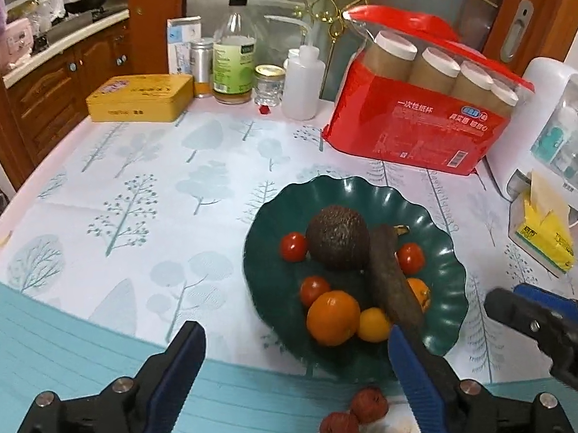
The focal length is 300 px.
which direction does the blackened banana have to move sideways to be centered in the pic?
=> left
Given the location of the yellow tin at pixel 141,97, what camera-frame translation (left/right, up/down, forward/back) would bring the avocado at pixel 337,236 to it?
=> left 11.2 in, up 9.2 in and forward 5.1 in
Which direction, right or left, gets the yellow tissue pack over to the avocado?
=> left
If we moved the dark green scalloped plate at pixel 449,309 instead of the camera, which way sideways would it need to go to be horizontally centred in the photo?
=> left
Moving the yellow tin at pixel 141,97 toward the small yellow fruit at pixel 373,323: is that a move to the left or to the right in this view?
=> right
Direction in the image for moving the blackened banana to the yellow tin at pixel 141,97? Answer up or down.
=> up
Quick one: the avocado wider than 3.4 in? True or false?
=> false
